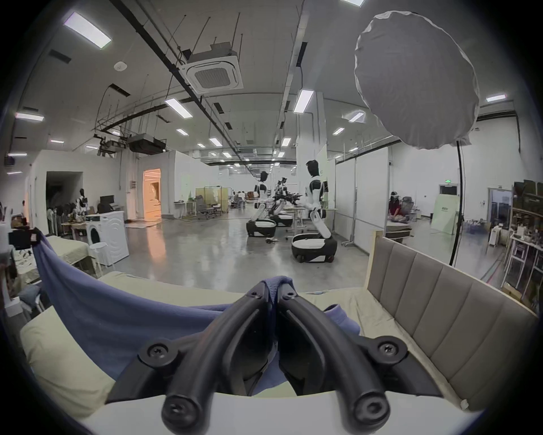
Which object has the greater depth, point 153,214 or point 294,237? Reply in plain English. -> Point 153,214 is deeper.
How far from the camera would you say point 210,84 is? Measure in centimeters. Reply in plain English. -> I'd estimate 229 cm.
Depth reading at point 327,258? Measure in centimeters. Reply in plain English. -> 232 cm.
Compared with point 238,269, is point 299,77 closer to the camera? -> No.
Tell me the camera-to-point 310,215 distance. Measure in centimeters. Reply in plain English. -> That's 242 cm.
